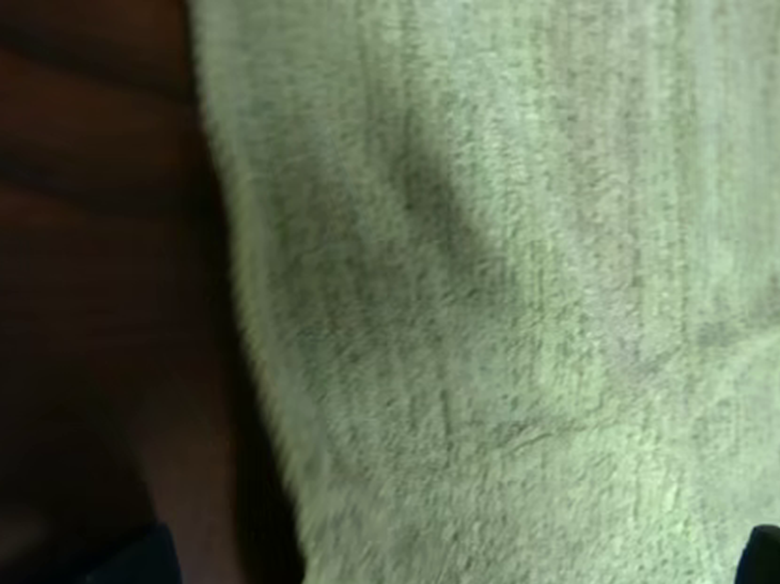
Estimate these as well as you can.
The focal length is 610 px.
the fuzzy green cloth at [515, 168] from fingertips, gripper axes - right 1.7 cm, up 4.3 cm and forward 8.9 cm
